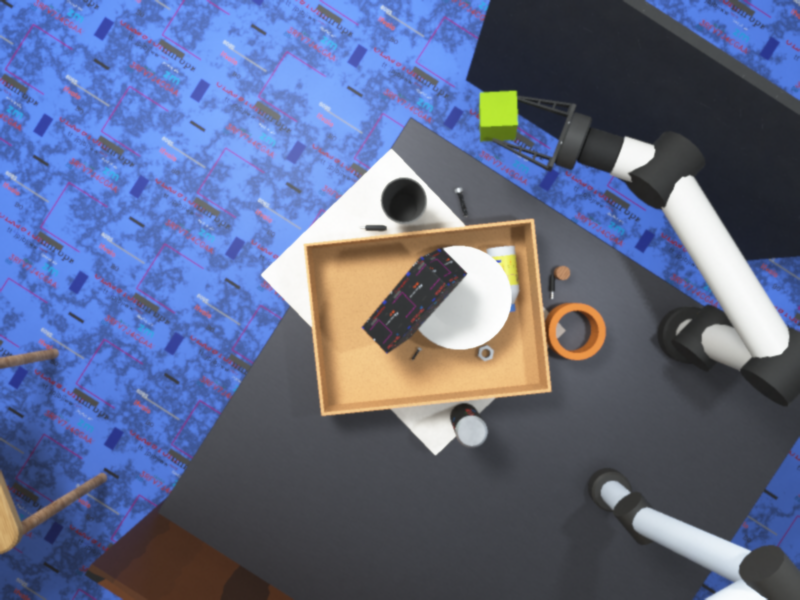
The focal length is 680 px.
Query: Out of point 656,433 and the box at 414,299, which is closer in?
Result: the box at 414,299
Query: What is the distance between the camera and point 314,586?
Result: approx. 1260 mm
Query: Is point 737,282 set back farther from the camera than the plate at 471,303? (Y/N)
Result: N
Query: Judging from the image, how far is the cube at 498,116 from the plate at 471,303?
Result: approx. 338 mm
